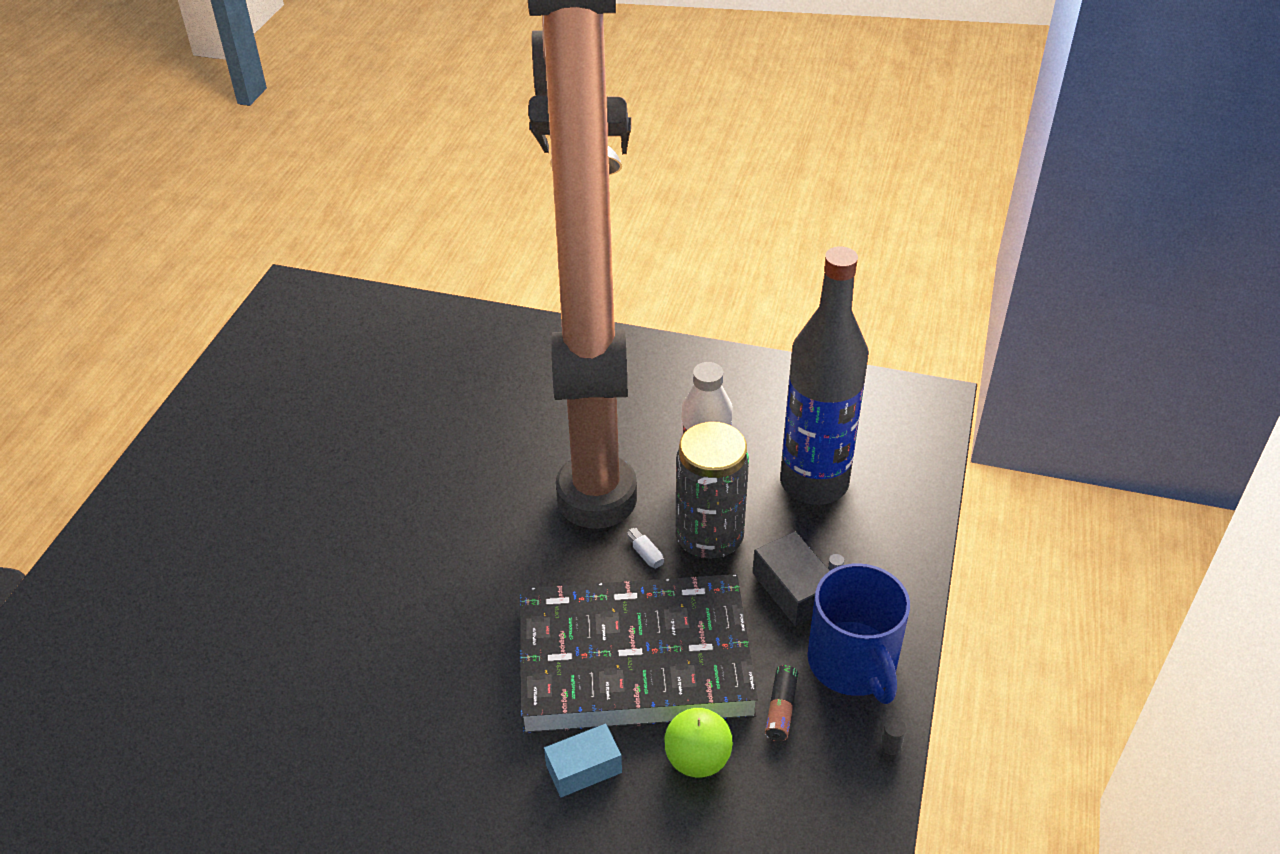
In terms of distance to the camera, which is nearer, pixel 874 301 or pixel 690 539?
pixel 690 539

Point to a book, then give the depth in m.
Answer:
(633, 653), 1.198 m

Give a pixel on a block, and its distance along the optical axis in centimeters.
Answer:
[790, 575], 125.0 centimeters

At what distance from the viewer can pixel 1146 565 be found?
92.78 inches

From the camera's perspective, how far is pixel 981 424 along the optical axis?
2.470 meters

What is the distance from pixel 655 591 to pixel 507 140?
2.397m

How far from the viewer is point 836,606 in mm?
1230

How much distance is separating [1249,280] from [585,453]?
53.57 inches

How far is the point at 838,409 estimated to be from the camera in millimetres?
1271

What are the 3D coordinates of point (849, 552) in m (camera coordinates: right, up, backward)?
(0.217, -0.130, -1.320)

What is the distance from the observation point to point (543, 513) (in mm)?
1364

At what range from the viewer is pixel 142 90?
3.642 metres

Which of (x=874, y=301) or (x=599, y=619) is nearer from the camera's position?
(x=599, y=619)

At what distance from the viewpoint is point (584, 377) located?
47.63 inches

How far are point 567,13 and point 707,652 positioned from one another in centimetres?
58.4

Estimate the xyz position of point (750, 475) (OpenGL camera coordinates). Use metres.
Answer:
(0.121, -0.053, -1.400)

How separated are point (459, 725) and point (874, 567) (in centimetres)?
41.1

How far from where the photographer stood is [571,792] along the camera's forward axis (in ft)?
3.695

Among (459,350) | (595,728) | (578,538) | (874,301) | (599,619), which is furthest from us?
(874,301)
